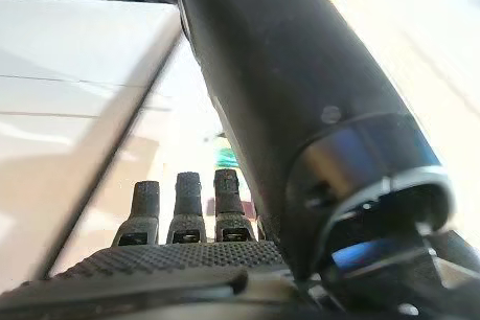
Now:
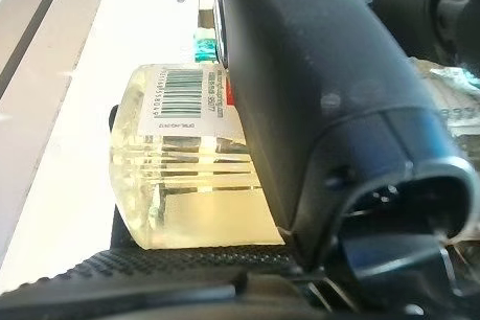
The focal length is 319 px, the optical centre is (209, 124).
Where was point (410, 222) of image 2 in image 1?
on the gripper
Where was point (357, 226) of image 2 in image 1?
on the gripper
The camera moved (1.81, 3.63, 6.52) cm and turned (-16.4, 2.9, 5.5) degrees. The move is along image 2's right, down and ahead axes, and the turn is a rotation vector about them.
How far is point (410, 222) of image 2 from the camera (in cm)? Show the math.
Match in image 1: it moves with the camera, so can't triangulate
Estimated depth ≈ 5.2 cm
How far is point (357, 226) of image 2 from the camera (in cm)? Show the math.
Match in image 1: it moves with the camera, so can't triangulate
Estimated depth ≈ 5.3 cm
